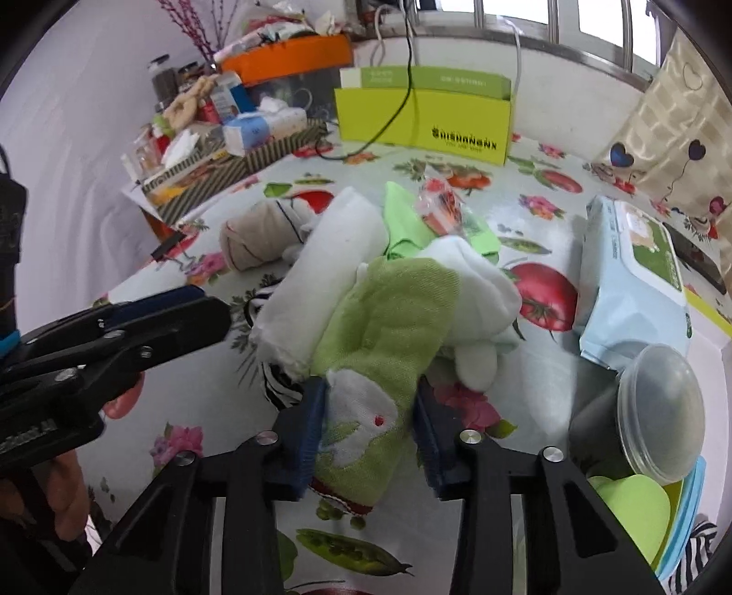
In this image, the depth of the spot at (287, 299) is roughly 13.2 centimetres.
The camera is separated from the spot at (342, 153) by 37.2 centimetres.
Of the spot at (172, 325) and the spot at (397, 356), the one with the larger depth is the spot at (397, 356).
From the look of it, the spot at (356, 130) is 38.8 centimetres from the camera.
The range from the camera to the spot at (400, 414) is 10.1 centimetres.
